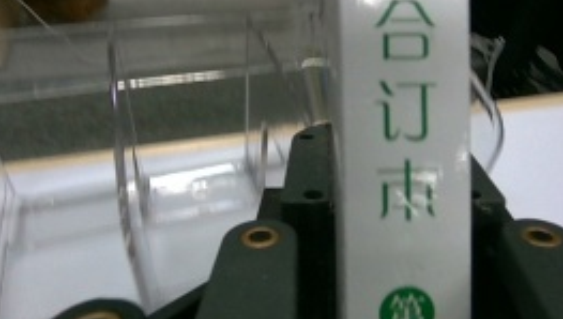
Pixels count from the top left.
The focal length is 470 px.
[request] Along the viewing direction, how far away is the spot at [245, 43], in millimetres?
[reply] about 289 millimetres
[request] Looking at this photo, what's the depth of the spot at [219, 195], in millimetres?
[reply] about 343 millimetres
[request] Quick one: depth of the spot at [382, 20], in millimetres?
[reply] about 64 millimetres
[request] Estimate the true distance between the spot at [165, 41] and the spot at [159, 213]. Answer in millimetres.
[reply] about 119 millimetres
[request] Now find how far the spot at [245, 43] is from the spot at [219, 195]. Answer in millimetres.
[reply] about 114 millimetres
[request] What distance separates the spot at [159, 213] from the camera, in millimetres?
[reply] about 329 millimetres
